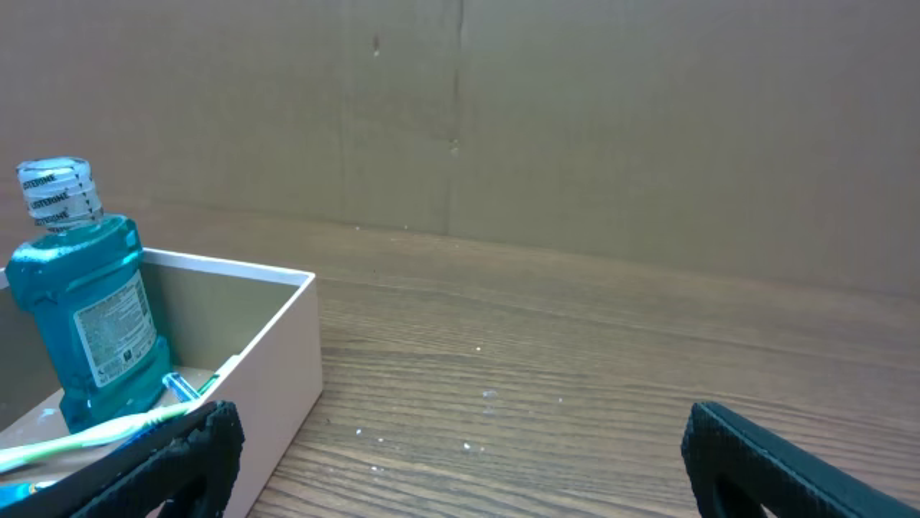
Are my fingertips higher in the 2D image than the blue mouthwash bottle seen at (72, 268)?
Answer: No.
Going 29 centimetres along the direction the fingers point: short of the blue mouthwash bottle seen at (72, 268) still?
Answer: no
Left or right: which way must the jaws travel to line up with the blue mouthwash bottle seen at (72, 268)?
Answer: Left, I think.
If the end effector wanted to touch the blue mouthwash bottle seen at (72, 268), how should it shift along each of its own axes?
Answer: It's 21.6 centimetres left, 4.2 centimetres down and 15.9 centimetres forward.
